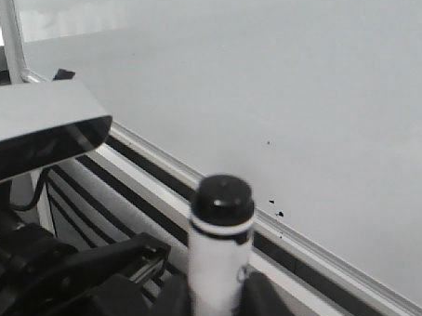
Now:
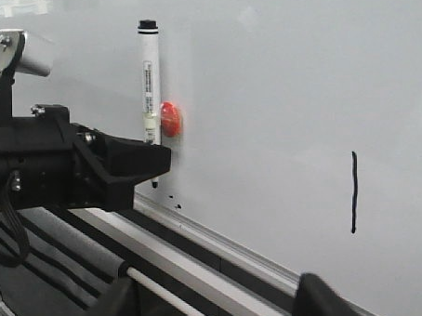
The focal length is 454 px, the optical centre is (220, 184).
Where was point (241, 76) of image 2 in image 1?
[398, 62]
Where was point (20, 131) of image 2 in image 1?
moved
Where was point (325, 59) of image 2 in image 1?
out of view
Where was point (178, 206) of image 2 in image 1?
[280, 214]
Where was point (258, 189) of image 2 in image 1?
[401, 209]
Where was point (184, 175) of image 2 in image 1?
[293, 179]
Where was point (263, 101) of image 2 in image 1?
out of view
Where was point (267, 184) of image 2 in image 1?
[416, 205]
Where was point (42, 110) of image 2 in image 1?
moved
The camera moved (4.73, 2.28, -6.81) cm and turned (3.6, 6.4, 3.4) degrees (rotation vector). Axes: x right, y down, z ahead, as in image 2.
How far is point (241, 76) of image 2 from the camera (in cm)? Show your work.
Same point in image 1: (398, 62)
Lens distortion: small
With the camera's turn undone = (398, 62) rotated by (-3.6, -6.4, -3.4) degrees = (333, 88)
Parallax in x = 333 - 241 = 92 px
Pixels from centre = 333 - 220 = 113 px
Depth = (focal length × move right - pixels from centre × move ahead) / parallax = (454 × 4.73 - 113 × (-6.81)) / 92 = (2147.42 - (-769.53)) / 92 = 2916.95 / 92 = 31.7 cm
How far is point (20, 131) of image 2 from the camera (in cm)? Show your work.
Same point in image 1: it moved, so can't triangulate
Depth ≈ 29.1 cm
